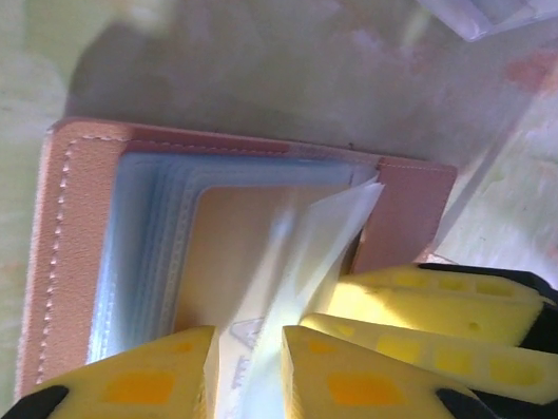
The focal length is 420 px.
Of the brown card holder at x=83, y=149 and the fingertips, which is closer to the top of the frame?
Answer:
The brown card holder at x=83, y=149 is nearer the top of the frame than the fingertips.
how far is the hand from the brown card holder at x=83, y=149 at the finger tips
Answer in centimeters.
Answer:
Looks like 5 centimeters.
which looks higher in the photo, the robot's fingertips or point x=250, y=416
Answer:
The robot's fingertips are higher in the photo.
